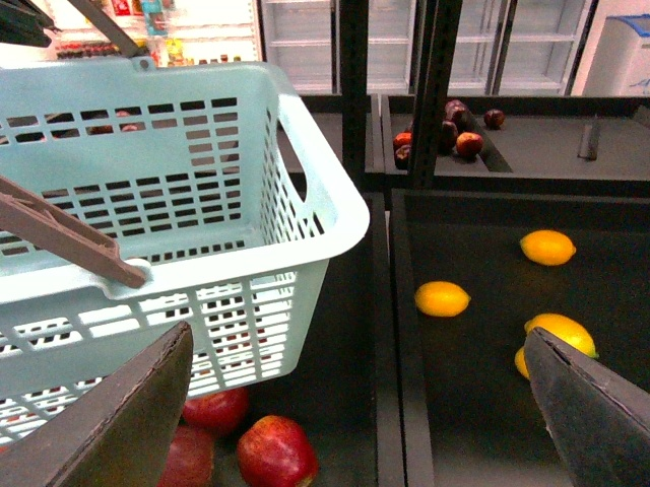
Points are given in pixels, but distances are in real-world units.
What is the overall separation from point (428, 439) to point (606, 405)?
1.294 ft

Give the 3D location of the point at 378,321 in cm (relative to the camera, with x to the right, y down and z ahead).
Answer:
(7.5, 10.3, 57.5)

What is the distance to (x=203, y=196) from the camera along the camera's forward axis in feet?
1.54

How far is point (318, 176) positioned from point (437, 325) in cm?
45.4

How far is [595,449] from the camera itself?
7.8 cm

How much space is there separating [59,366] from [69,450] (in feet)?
0.70

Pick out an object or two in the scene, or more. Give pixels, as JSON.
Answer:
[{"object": "lemon tray", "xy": [477, 407]}, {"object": "basket", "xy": [305, 203]}]

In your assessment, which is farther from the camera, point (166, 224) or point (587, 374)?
point (166, 224)

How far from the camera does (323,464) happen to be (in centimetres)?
45.9

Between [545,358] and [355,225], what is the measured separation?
0.15 meters

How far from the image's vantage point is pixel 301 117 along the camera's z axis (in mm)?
326

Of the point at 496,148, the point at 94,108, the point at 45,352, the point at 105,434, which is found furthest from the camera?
the point at 496,148

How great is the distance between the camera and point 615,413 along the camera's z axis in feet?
0.24

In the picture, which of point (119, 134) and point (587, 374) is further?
point (119, 134)

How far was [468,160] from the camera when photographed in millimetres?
1158

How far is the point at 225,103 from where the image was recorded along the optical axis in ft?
1.36

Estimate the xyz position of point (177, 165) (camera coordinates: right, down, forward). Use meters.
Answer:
(-0.158, -0.088, 0.429)

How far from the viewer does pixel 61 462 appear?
0.192 ft
